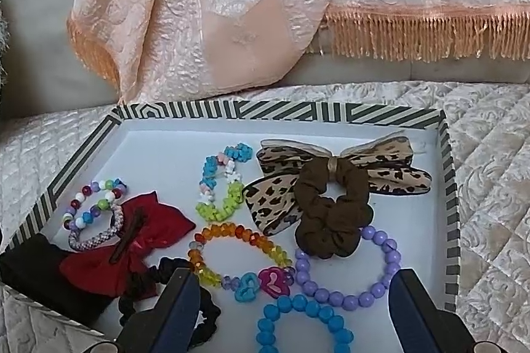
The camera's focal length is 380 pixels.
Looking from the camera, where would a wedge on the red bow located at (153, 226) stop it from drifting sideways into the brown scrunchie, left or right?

Right.

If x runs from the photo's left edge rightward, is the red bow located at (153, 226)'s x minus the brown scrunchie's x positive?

No.

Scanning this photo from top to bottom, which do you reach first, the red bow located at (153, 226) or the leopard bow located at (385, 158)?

The leopard bow.

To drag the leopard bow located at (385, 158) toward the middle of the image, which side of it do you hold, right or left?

Left.

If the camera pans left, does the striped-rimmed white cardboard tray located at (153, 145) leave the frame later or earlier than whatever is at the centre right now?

Later.

